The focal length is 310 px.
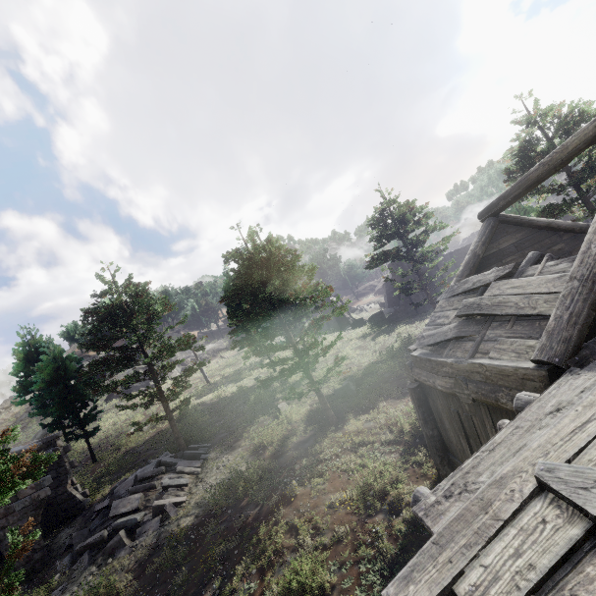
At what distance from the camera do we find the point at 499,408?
18.5ft

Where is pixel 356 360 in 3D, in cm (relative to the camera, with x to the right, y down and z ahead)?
(424, 454, 2259)

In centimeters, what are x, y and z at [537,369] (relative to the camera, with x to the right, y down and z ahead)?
(334, 100, 438)

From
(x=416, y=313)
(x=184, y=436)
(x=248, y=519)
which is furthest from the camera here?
(x=416, y=313)

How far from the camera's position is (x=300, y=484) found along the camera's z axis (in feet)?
34.7

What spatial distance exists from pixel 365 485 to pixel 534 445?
727 centimetres

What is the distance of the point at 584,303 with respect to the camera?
429 cm

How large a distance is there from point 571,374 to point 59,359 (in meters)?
26.9

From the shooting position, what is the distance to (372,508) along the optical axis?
27.7ft

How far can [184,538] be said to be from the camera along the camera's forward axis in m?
10.6

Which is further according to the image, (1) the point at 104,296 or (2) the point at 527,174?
(1) the point at 104,296

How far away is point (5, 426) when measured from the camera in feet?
194

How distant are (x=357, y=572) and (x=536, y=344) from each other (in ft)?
20.5

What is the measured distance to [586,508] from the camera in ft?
7.67

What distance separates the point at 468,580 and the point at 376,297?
179 ft

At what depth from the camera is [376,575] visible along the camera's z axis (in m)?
6.70

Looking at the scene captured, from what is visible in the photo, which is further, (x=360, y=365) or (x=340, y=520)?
(x=360, y=365)

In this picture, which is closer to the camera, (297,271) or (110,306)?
(297,271)

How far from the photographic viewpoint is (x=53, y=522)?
15.8 metres

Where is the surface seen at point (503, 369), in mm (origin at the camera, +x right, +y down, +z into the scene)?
(3321, 1165, 5085)

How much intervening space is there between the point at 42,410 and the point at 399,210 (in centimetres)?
2754

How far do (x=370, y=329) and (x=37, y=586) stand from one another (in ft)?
84.9

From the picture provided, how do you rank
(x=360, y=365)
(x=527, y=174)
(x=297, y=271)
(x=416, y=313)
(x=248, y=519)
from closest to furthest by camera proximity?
(x=527, y=174) → (x=248, y=519) → (x=297, y=271) → (x=360, y=365) → (x=416, y=313)
